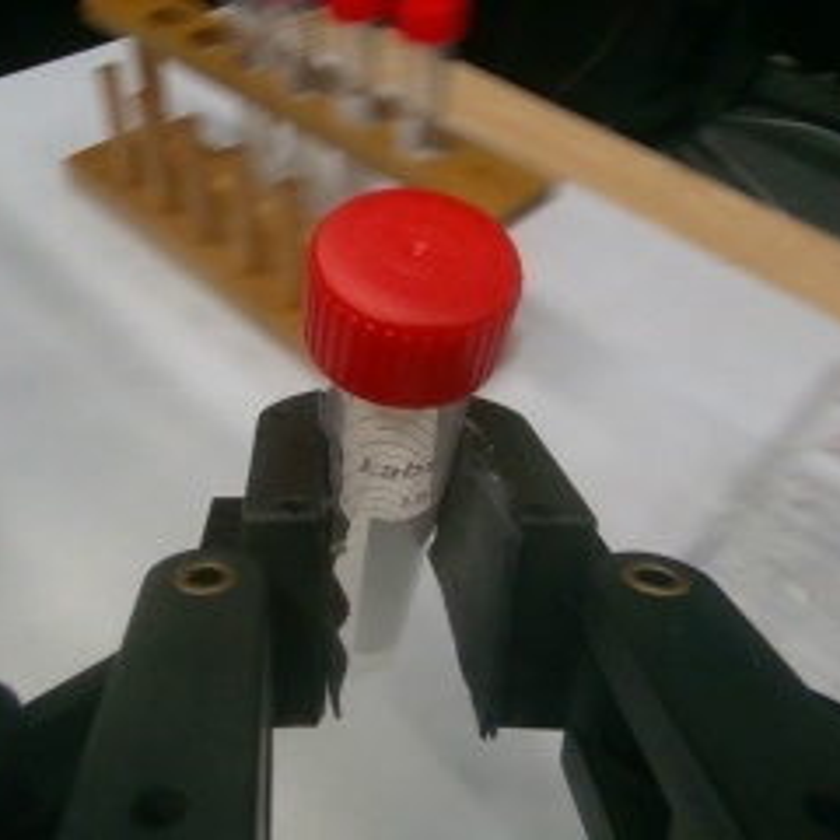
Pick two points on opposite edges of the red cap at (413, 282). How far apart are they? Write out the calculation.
Real size ≈ 1.9 cm
Endpoints: (413, 190), (413, 407)
Size in pixels = 407 - 190 = 217 px
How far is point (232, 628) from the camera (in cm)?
6.1
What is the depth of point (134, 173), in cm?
37.1
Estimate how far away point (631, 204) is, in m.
0.431
